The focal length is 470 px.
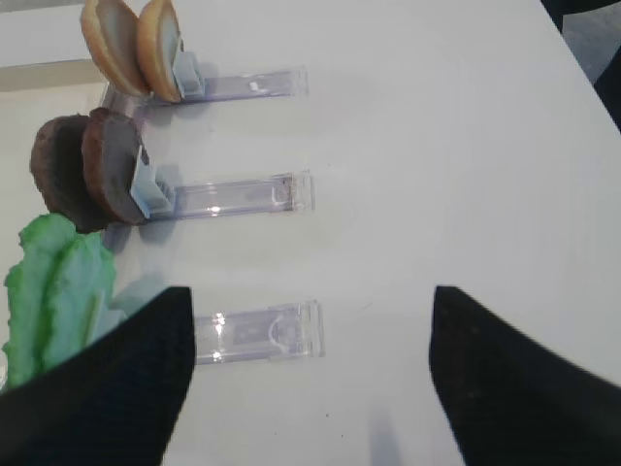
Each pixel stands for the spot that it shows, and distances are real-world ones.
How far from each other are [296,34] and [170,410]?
20.05 inches

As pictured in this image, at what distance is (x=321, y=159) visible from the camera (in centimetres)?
42.9

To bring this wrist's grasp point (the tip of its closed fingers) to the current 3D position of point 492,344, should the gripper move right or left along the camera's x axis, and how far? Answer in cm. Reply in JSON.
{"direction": "right", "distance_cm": 3.4}

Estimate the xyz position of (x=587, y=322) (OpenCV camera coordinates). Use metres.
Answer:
(0.185, 0.071, 0.323)

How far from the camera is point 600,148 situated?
41.1 cm

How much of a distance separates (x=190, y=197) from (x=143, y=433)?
33.7 cm

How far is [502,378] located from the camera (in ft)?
0.270

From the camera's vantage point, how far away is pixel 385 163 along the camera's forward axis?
1.378 feet

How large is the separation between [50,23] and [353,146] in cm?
42.6

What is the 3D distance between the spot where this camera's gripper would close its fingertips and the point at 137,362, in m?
0.047

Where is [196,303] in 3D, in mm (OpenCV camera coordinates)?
(-87, 64, 355)

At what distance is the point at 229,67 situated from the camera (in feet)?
1.704

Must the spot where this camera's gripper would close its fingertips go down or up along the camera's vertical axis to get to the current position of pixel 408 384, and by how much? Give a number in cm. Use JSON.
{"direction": "down", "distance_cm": 8.3}

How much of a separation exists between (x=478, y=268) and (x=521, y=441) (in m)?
0.292

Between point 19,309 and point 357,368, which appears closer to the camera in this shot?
point 19,309

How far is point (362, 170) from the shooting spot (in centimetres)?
41.8

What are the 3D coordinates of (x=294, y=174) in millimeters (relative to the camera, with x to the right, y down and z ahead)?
(-17, -39, 421)

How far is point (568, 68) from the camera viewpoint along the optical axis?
475 mm

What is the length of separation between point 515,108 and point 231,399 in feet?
1.167

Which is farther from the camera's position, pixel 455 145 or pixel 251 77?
pixel 251 77

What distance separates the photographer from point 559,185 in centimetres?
39.0

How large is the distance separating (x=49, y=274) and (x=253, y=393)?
14.5cm

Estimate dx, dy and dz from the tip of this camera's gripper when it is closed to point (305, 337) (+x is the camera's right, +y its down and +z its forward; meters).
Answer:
(-0.005, 0.058, 0.210)

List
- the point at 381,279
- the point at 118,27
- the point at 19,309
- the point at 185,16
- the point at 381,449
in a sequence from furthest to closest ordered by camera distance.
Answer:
the point at 185,16 > the point at 118,27 > the point at 381,279 > the point at 381,449 > the point at 19,309

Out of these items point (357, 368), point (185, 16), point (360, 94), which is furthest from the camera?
point (185, 16)

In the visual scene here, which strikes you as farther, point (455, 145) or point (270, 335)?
point (455, 145)

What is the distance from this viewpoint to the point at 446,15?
54.6cm
